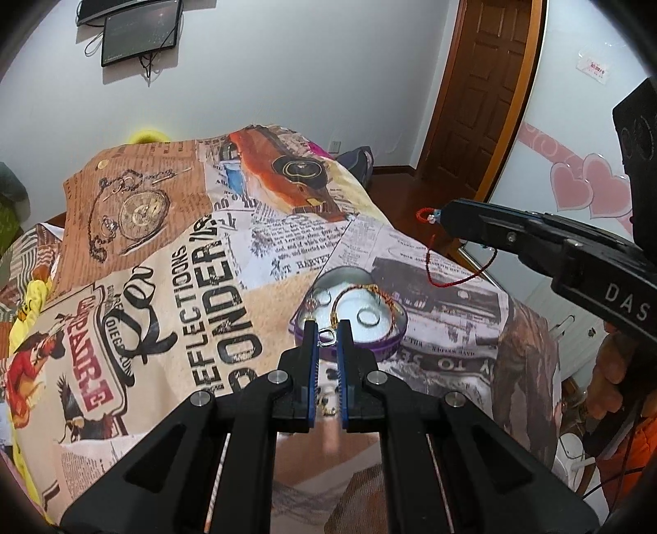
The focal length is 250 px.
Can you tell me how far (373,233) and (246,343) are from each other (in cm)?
23.6

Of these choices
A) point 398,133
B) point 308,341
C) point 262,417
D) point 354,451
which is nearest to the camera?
point 262,417

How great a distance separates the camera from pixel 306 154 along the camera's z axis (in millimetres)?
682

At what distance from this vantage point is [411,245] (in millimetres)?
349

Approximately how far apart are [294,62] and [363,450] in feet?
5.239

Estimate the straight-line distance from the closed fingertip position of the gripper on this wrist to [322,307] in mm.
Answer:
108

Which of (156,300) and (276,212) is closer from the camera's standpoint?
(156,300)

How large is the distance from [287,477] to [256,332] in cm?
13.8

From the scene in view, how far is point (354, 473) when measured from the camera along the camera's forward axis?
0.132 metres

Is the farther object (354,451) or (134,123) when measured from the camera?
(134,123)

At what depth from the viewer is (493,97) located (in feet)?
3.926

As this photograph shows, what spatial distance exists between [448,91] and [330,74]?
1.001m

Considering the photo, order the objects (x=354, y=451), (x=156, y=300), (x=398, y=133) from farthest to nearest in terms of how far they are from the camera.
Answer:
(x=398, y=133) → (x=156, y=300) → (x=354, y=451)

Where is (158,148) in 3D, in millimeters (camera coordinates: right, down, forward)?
(-503, -347, 563)

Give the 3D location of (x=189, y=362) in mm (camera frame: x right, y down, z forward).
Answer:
(-122, 86, 186)

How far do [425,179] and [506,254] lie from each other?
4.038ft

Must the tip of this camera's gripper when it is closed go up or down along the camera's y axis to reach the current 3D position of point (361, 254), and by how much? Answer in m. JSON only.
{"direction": "up", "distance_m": 0.048}

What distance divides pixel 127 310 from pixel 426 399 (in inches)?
12.39

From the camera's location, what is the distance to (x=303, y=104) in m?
1.309

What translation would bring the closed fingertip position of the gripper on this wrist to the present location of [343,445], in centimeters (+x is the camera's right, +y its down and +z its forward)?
(1.2, 10.0, 2.3)

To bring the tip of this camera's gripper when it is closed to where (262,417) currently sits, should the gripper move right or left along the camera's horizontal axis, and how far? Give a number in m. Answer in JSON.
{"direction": "left", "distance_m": 0.019}

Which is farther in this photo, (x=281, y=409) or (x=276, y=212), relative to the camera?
(x=276, y=212)

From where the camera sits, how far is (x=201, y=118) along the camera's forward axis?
106.1 centimetres

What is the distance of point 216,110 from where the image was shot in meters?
1.075

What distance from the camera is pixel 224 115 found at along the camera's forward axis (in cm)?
111.9

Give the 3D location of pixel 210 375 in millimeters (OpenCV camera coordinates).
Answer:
(-101, 94, 184)

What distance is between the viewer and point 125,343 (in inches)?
7.97
